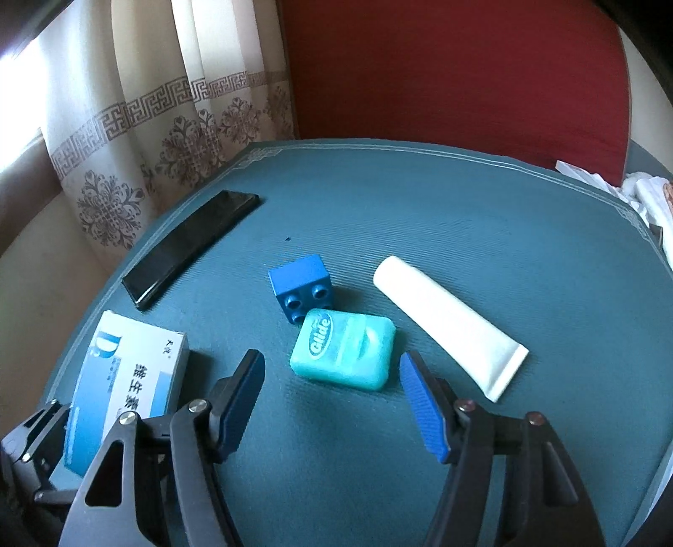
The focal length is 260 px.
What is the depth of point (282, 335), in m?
0.15
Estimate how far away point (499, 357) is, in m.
0.11
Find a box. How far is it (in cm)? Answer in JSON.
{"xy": [126, 379], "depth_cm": 10.3}
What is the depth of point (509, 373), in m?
0.11
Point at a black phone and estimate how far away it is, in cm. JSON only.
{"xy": [189, 244], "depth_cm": 21.8}
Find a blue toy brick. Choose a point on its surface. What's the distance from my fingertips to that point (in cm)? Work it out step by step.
Where the fingertips would meet: at (333, 360), depth ≈ 12.9 cm
Blue toy brick: at (301, 286), depth ≈ 13.4 cm
Forward = object depth - fingertip depth = 13.4 - 12.9 = 0.5 cm
Right of the fingertips ≈ -1.7 cm
Down from the fingertips ≈ -3.8 cm
Distance = √(forward² + right² + down²) = √(0.5² + (-1.7)² + (-3.8)²) = 4.2 cm
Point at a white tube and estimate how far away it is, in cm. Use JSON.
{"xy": [450, 324], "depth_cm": 12.3}
